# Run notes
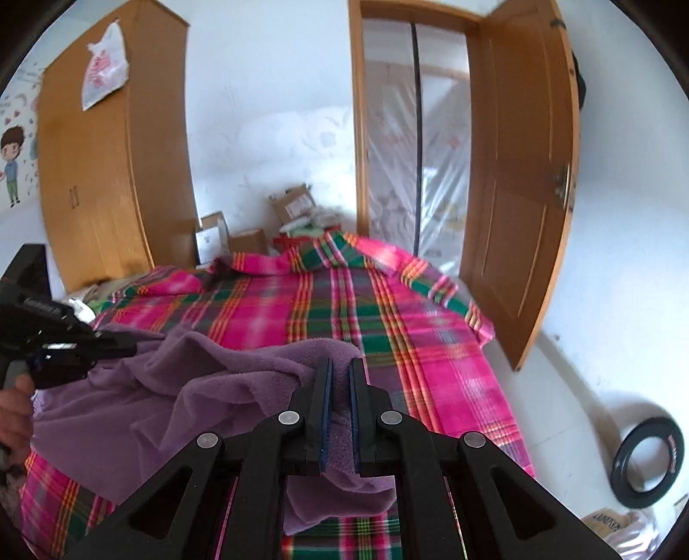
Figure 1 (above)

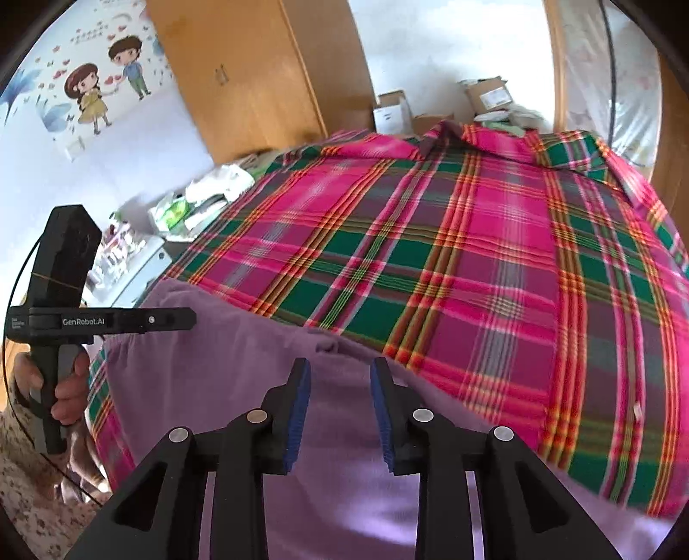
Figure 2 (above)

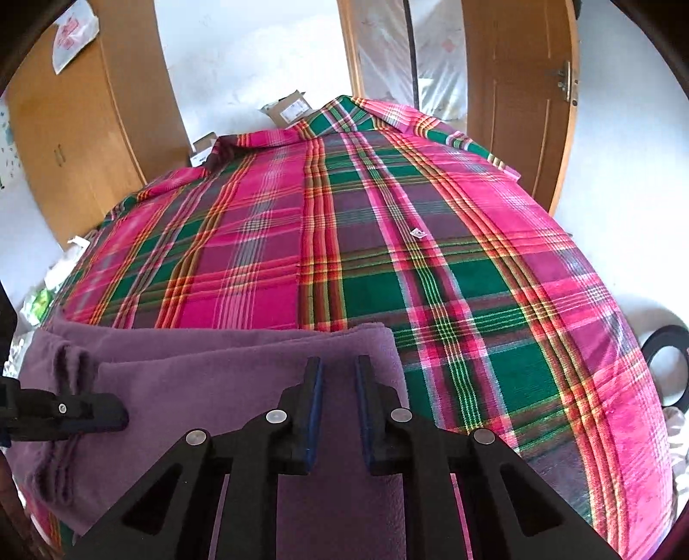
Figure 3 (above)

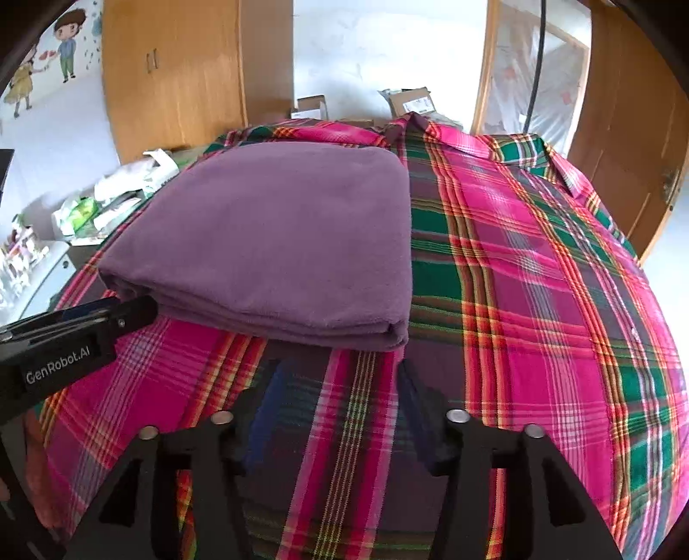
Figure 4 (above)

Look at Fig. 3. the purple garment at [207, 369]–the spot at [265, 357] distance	34mm
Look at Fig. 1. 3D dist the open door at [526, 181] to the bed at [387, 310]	1087mm
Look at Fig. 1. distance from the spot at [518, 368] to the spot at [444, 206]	1210mm
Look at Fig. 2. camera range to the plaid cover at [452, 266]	224mm
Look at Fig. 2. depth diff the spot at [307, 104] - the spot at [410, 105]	-297mm
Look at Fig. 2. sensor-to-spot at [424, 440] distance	68mm
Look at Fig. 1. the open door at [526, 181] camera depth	936mm
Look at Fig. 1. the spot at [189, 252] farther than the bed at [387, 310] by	879mm
